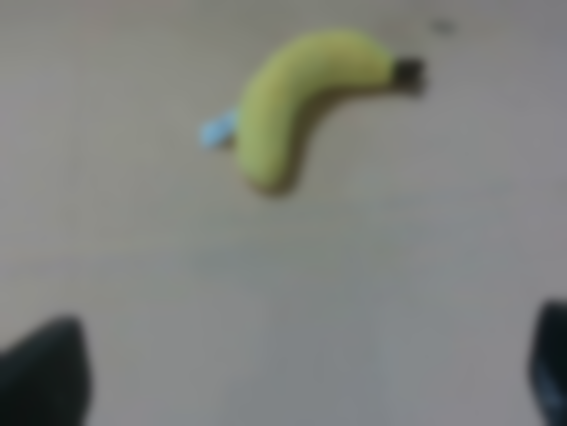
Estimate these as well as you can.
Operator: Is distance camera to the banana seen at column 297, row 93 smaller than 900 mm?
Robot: Yes.
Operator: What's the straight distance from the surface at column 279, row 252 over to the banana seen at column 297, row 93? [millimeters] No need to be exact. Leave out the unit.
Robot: 136
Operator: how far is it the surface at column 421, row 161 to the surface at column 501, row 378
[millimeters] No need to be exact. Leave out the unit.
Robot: 181
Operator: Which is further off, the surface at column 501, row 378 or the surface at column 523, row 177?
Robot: surface at column 523, row 177
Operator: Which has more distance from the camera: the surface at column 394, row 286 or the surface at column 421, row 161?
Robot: surface at column 421, row 161
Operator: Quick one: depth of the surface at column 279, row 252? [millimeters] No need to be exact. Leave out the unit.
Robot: 332
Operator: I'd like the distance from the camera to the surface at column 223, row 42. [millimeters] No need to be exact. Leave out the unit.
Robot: 487
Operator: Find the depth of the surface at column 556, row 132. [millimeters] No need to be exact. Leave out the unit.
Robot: 405
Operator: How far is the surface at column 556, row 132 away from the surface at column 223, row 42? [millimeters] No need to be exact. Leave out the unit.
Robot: 346
